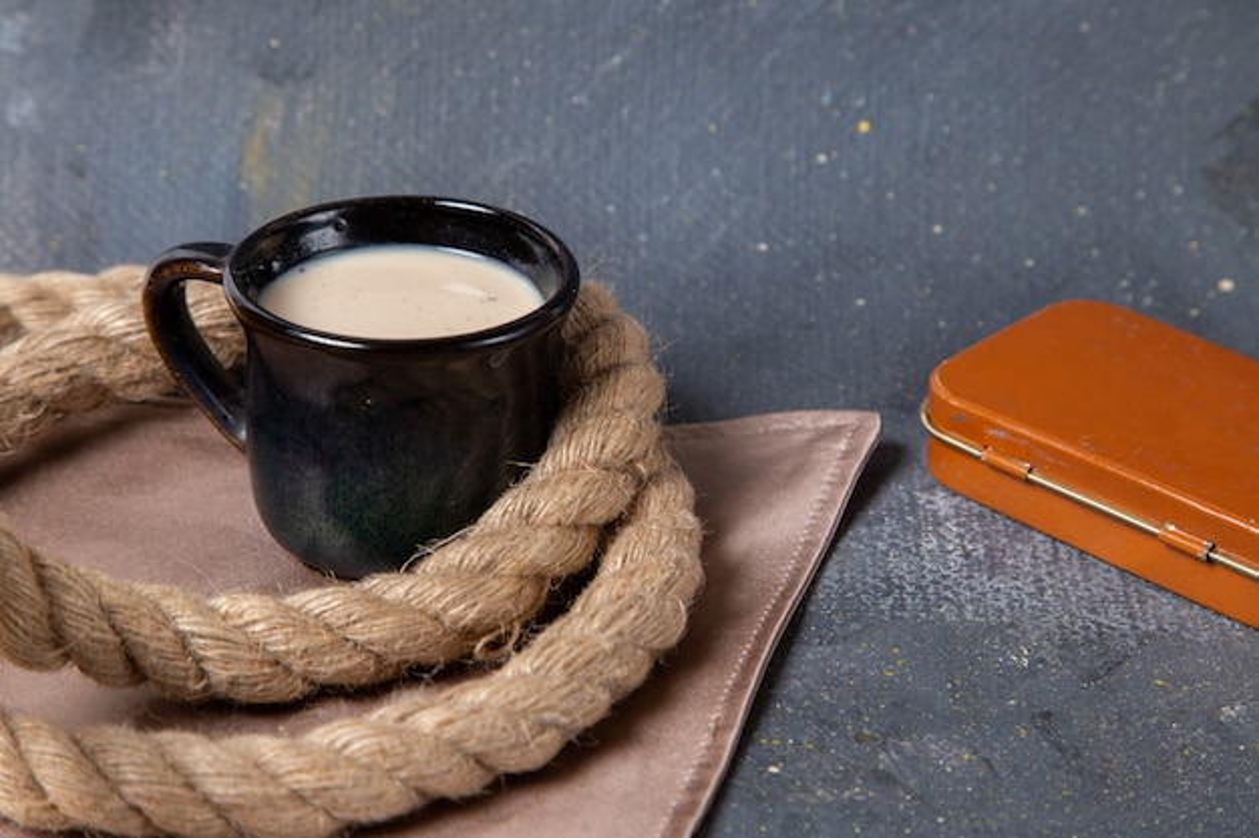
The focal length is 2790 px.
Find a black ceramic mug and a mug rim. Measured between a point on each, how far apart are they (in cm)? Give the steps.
Black ceramic mug: pixel (371, 394), depth ≈ 64.5 cm
Mug rim: pixel (405, 344), depth ≈ 63.5 cm
Difference across the image ≈ 1.4 cm
Depth difference = 64.5 − 63.5 = 1.0 cm
Distance = √(difference across the image² + depth difference²) = √(1.4² + 1.0²) = 1.7 cm
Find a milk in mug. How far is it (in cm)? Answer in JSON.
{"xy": [401, 292], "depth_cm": 68.0}
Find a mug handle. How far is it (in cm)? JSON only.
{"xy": [188, 336], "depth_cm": 70.2}
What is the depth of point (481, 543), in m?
0.651
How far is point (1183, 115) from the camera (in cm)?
85.9
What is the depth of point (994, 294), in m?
0.856
